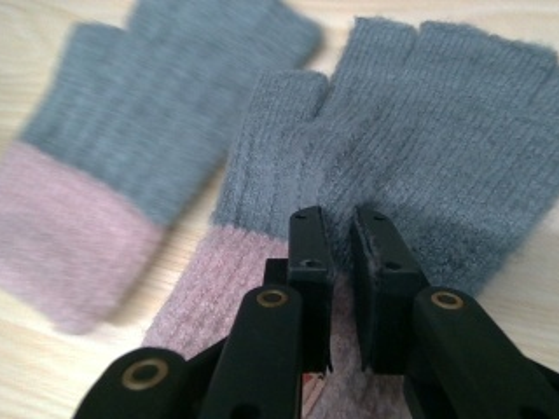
Estimate the camera's range to the point at 37,37.
[1] 7.0 cm
[2] 11.8 cm
[3] 19.9 cm
[3] 19.9 cm
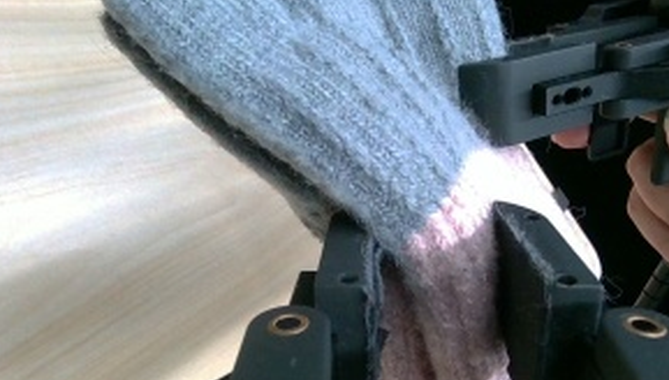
Estimate the camera's range to the point at 378,209.
[1] 17.3 cm
[2] 2.2 cm
[3] 4.3 cm
[4] 8.6 cm
[4] 8.6 cm
